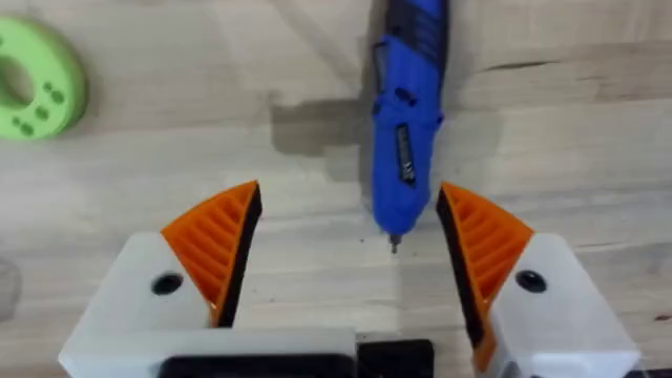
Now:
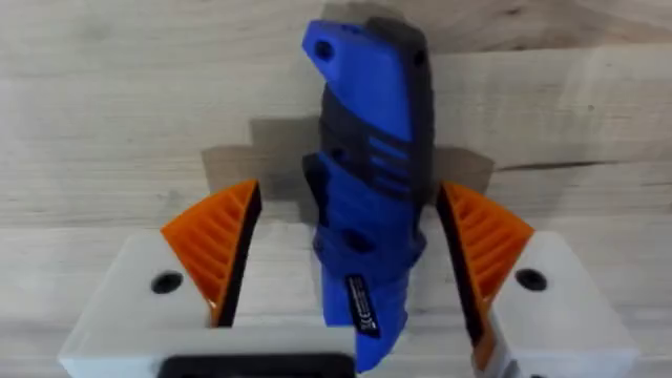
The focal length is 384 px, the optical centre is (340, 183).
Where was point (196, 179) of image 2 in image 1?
[285, 80]
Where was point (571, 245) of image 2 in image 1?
[539, 132]
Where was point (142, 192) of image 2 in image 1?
[243, 92]
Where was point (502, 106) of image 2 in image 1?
[485, 21]
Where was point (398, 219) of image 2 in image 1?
[431, 79]
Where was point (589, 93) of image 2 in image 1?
[535, 13]
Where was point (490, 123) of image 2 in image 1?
[479, 33]
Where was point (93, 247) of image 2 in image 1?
[194, 145]
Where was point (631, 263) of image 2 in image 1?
[581, 147]
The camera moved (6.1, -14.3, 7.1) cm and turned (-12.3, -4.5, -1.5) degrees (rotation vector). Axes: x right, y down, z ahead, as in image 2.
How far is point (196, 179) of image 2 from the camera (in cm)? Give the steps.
Same point in image 1: (285, 80)
Lens distortion: small
Without the rotation = (285, 80) rotated by (12.3, 4.5, 1.5) degrees = (316, -15)
Shift in y = -15 - 179 = -194 px
Pixels from centre = -15 - 183 = -198 px
Depth = (focal length * move down - pixels from centre * move ahead) / shift = (384 * (-14.3) - (-198) * 7.1) / (-194) = (-5491.2 - (-1405.8)) / (-194) = -4085.4 / (-194) = 21.1 cm
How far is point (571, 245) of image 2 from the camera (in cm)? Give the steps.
Same point in image 1: (539, 132)
Lens distortion: small
Without the rotation = (539, 132) rotated by (12.3, 4.5, 1.5) degrees = (594, 46)
Shift in y = 46 - 245 = -199 px
Pixels from centre = 46 - 183 = -137 px
Depth = (focal length * move down - pixels from centre * move ahead) / shift = (384 * (-14.3) - (-137) * 7.1) / (-199) = (-5491.2 - (-972.7)) / (-199) = -4518.5 / (-199) = 22.7 cm
